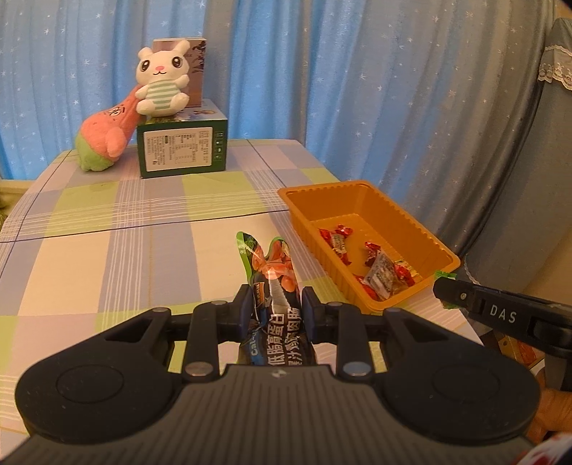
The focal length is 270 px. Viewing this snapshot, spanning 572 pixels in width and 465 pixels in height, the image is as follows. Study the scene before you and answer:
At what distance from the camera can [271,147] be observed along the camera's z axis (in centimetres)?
78.3

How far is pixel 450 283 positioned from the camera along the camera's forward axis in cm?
18.0

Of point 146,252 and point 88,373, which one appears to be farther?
point 146,252

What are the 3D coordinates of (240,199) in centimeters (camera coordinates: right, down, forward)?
(-9.1, -6.5, 53.2)

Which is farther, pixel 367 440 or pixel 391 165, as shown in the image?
pixel 391 165

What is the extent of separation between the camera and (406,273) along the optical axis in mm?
381

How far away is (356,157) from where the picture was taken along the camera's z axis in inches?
37.65

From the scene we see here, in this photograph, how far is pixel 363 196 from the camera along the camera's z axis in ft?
1.780

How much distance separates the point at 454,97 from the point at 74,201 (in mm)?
1279

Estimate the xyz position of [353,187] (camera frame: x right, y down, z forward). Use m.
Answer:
(0.137, -0.090, 0.530)

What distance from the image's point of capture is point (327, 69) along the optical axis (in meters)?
0.774

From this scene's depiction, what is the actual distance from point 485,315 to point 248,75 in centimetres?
91.2

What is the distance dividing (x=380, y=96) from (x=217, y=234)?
74.3cm

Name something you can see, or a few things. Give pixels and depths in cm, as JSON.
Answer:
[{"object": "white plush rabbit", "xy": [163, 81], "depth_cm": 46.8}, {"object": "green printed carton", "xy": [182, 145], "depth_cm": 53.6}, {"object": "checked tablecloth", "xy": [105, 257], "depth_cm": 35.4}]

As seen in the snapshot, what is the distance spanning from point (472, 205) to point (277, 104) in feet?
3.425

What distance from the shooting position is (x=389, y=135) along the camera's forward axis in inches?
37.08

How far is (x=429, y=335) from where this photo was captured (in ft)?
0.255

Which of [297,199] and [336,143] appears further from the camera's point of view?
[336,143]
